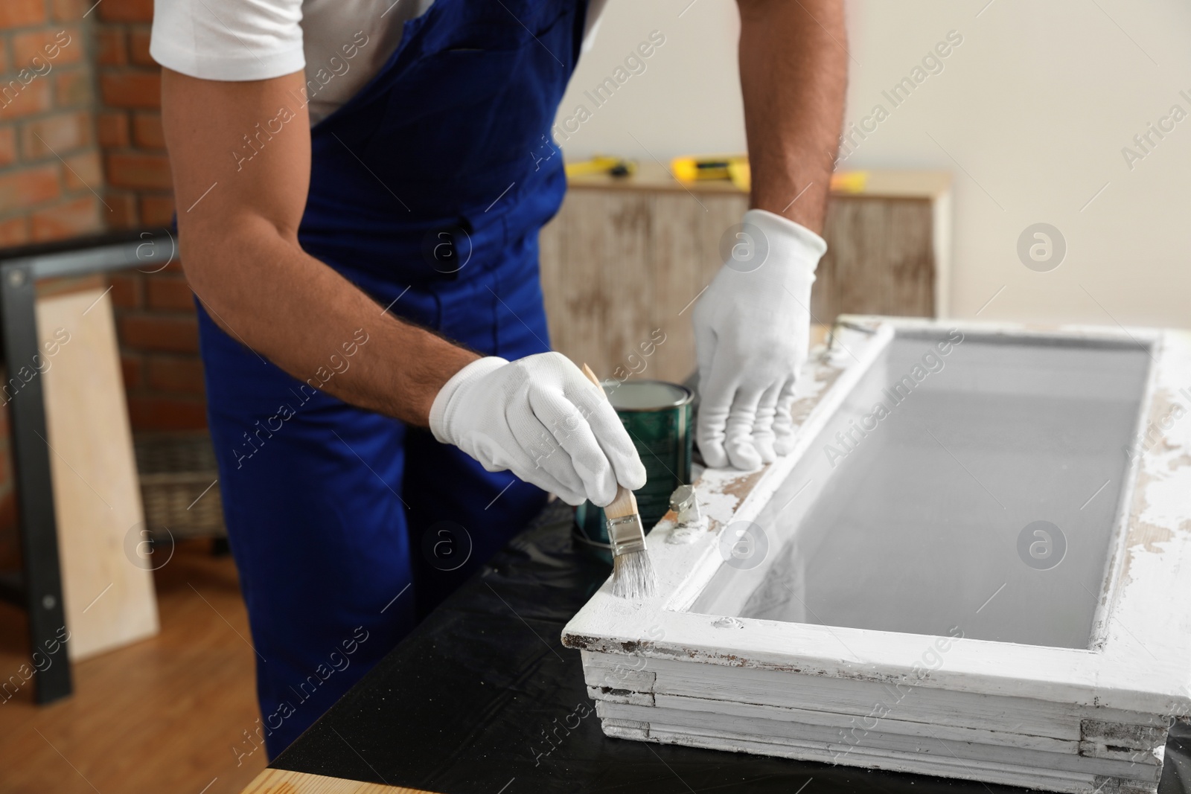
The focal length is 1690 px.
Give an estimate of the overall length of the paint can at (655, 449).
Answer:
0.15 m.
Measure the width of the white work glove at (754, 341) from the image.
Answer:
0.10 m.
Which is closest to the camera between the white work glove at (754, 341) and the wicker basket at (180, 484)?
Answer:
The white work glove.
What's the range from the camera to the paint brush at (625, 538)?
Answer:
1.22 m.
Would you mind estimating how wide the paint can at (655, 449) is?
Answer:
0.09 m.
